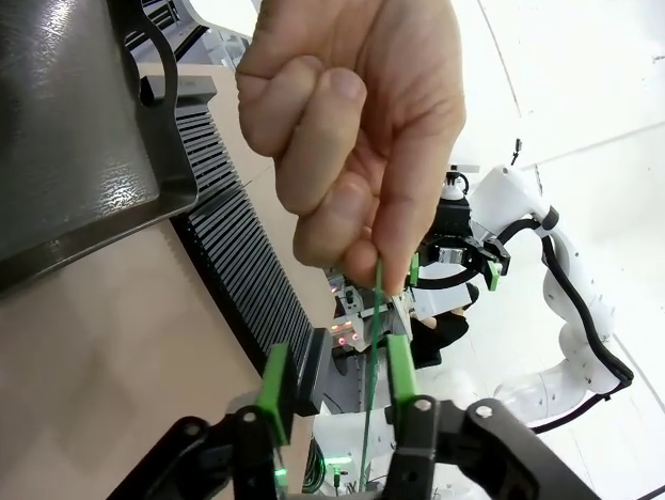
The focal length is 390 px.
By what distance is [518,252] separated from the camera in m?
4.365

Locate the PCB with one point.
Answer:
(376,329)

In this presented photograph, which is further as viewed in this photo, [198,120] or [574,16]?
[574,16]

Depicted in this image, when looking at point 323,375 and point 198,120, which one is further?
point 323,375

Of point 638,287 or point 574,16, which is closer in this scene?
point 574,16

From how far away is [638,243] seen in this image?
3731mm

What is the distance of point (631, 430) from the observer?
224.9cm

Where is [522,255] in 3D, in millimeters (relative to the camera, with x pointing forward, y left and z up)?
(4373, -2334, -67)

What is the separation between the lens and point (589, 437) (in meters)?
2.434

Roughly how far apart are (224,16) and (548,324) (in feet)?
13.443

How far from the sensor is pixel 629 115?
331.0 centimetres

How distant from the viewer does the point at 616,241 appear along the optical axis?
395.0cm

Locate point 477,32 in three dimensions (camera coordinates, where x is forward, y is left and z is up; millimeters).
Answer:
(3281, -1458, 2185)

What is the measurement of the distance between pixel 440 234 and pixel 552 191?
4.223 m

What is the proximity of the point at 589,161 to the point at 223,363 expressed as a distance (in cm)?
461.6

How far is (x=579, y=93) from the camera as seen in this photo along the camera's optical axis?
132.23 inches

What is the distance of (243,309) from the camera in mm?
467

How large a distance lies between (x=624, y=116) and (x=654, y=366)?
8.954 ft
